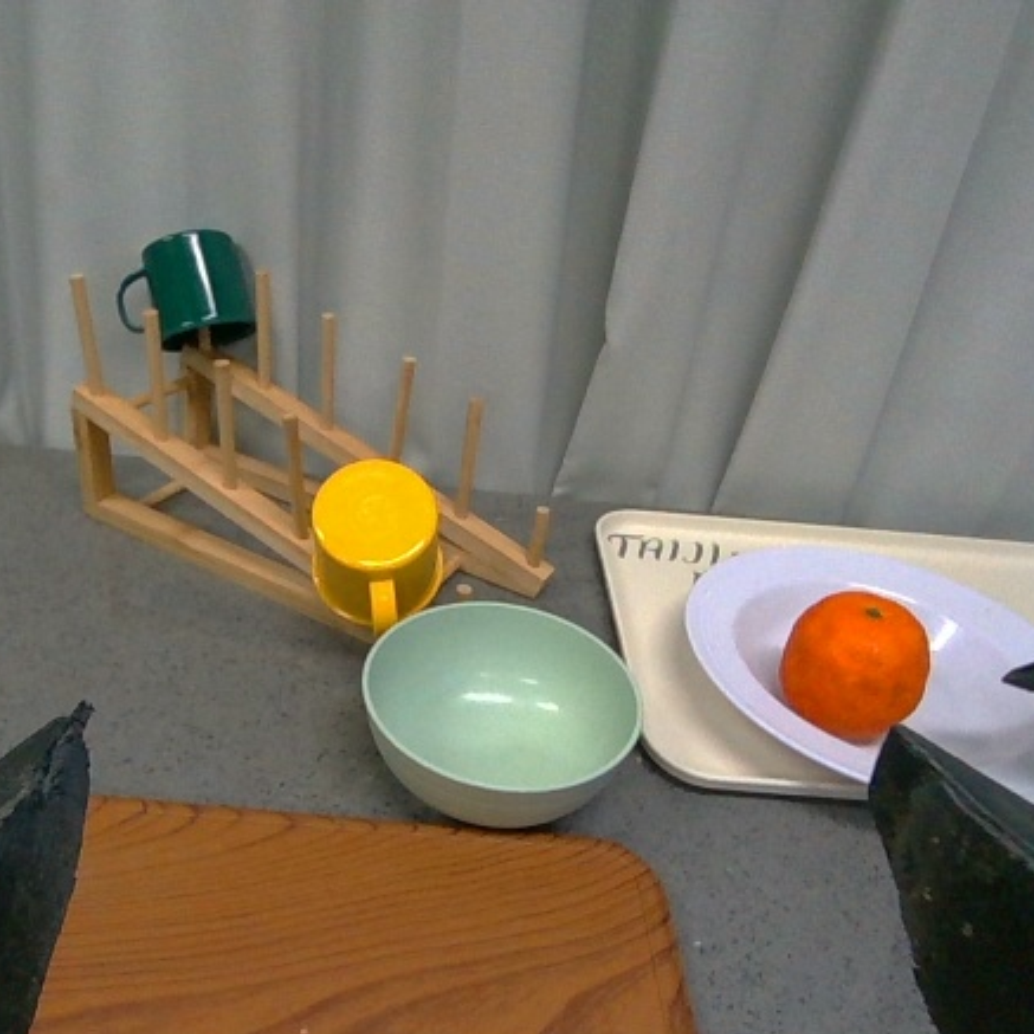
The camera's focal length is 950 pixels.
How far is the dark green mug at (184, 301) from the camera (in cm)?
65.0
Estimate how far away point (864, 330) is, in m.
0.65
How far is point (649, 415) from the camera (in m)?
0.70
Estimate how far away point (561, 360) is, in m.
0.70
